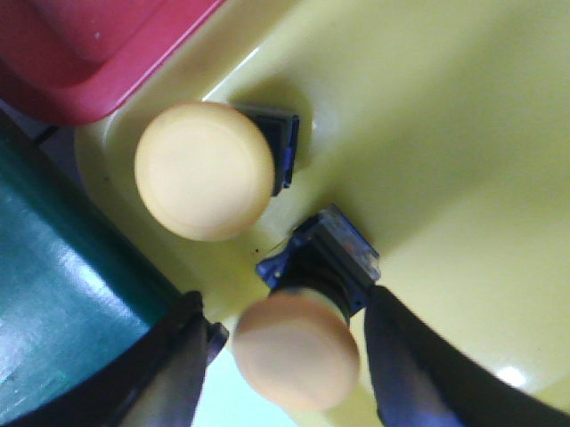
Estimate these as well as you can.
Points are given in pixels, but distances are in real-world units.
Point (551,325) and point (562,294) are 1.5cm apart.
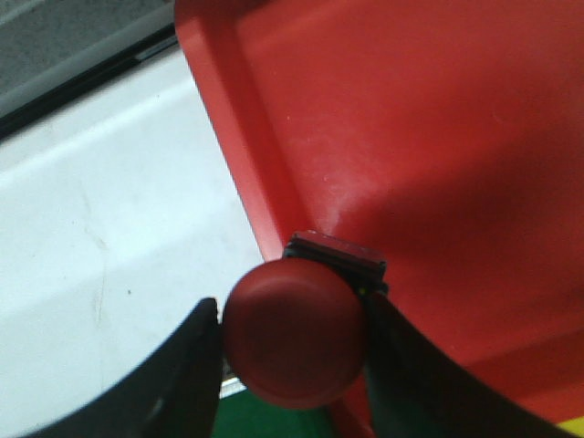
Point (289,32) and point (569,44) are 13.8cm apart.
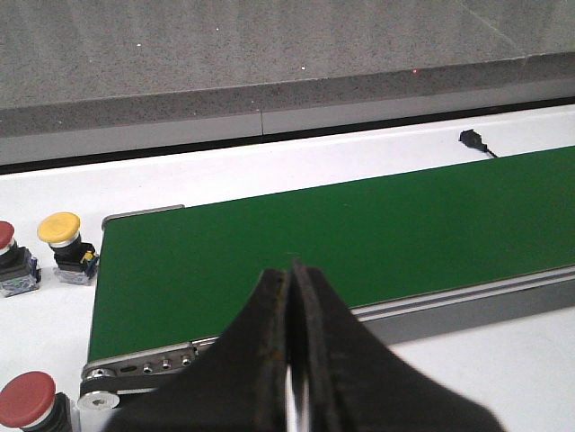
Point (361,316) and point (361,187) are 14.7cm apart.
